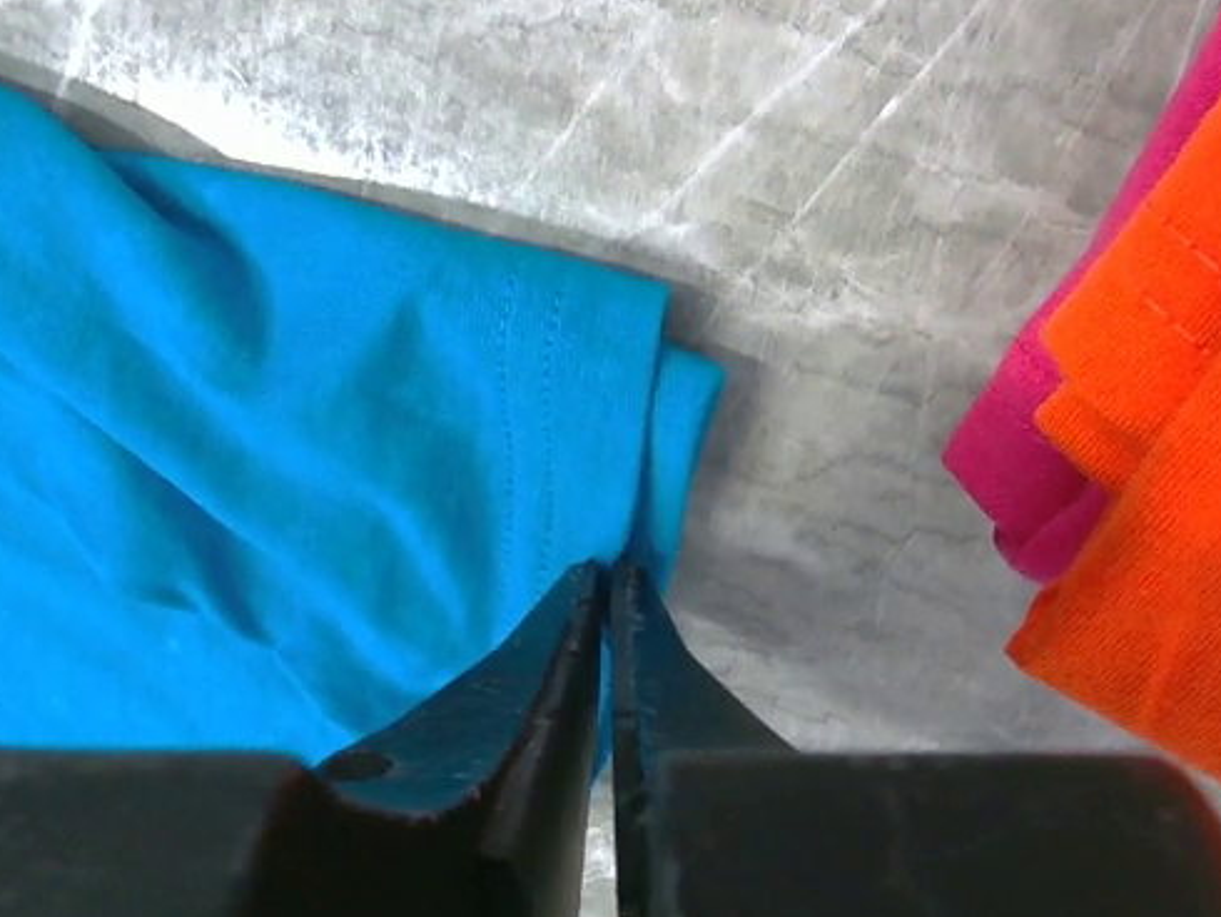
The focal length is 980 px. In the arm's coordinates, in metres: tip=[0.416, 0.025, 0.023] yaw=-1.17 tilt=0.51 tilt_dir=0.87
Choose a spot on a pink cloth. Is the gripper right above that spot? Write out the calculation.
Pink cloth: pixel (1045, 507)
Where the gripper would land: (620, 559)
Gap right in the picture: about 0.059 m
Gap up in the picture: about 0.024 m
Picture right, in the arm's axes = (cos(yaw), sin(yaw)) = (cos(-1.17), sin(-1.17)) = (0.390, -0.921)
Picture up, in the arm's axes = (-sin(yaw), cos(yaw)) = (0.921, 0.390)
Move = gap right * picture right + gap up * picture up = 0.059 * (0.390, -0.921) + 0.024 * (0.921, 0.390) = (0.045, -0.045) m
Target = tip + move = (0.416, 0.025) + (0.045, -0.045) = (0.461, -0.020) m
Length of the move = sqrt(0.045^2 + (-0.045)^2) = 0.064 m
Lined up (within 0.02 m)? 0.064 >= 0.02, so no
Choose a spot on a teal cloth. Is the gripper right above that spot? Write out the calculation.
Teal cloth: pixel (208, 457)
Where the gripper would land: (620, 559)
Gap right in the picture: about -0.062 m
Gap up in the picture: about 0.017 m
Picture right, in the arm's axes = (cos(yaw), sin(yaw)) = (cos(-1.17), sin(-1.17)) = (0.390, -0.921)
Picture up, in the arm's axes = (-sin(yaw), cos(yaw)) = (0.921, 0.390)
Move = gap right * picture right + gap up * picture up = -0.062 * (0.390, -0.921) + 0.017 * (0.921, 0.390) = (-0.009, 0.064) m
Target = tip + move = (0.416, 0.025) + (-0.009, 0.064) = (0.407, 0.089) m
Length of the move = sqrt((-0.009)^2 + 0.064^2) = 0.065 m
Lined up (within 0.02 m)? 0.065 >= 0.02, so no
